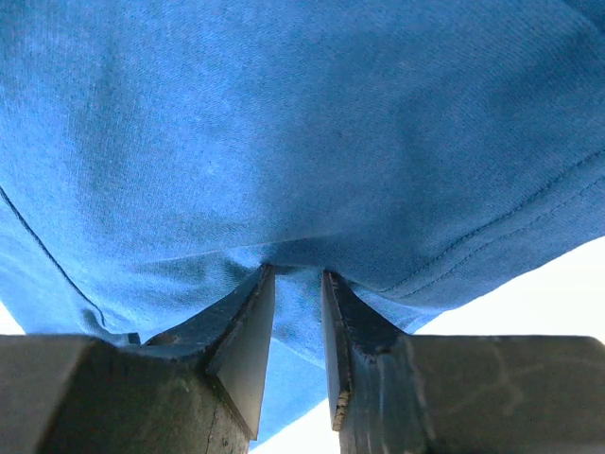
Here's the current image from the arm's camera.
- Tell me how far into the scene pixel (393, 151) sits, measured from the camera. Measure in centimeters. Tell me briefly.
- Close to 10.8 centimetres.
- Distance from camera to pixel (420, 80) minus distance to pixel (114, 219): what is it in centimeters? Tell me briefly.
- Looks like -3.9 centimetres.
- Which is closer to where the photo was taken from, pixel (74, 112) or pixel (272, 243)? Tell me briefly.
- Pixel (74, 112).
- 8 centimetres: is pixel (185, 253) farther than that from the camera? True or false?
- True
